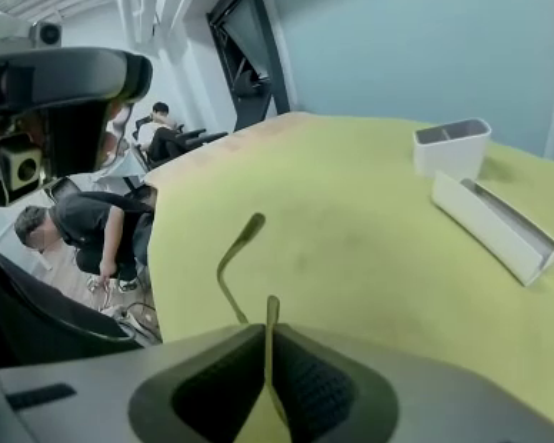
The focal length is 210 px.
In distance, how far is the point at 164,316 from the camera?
0.777 feet

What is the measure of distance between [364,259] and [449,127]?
1.055ft

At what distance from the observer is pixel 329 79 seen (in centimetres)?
114.7

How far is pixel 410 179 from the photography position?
335 mm

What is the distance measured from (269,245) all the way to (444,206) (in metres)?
0.24

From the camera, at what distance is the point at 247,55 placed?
1839 millimetres

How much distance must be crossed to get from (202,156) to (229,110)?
5.578 ft

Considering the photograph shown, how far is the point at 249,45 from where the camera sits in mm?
1669

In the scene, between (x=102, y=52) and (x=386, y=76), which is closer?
(x=102, y=52)

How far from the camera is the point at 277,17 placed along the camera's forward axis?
3.715 feet

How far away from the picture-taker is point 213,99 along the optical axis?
2.02m

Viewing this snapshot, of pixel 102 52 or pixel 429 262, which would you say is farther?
pixel 429 262

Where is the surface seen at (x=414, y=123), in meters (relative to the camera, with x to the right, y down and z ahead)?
(0.413, -0.288, 0.549)

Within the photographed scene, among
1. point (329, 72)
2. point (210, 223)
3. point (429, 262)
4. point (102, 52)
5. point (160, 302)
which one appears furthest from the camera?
point (329, 72)

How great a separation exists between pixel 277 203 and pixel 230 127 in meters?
2.18

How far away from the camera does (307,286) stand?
0.23 meters

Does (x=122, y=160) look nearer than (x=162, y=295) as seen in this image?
No

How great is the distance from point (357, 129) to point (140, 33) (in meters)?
2.82

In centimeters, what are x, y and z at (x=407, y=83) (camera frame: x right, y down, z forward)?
(59.8, -61.7, 79.1)

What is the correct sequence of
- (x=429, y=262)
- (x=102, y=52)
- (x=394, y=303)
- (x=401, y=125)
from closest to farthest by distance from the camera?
(x=102, y=52) → (x=394, y=303) → (x=429, y=262) → (x=401, y=125)

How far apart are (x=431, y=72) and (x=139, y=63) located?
3.502 ft

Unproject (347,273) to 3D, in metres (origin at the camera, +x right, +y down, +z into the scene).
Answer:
(0.077, 0.057, 0.227)

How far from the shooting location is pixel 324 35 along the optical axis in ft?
3.17
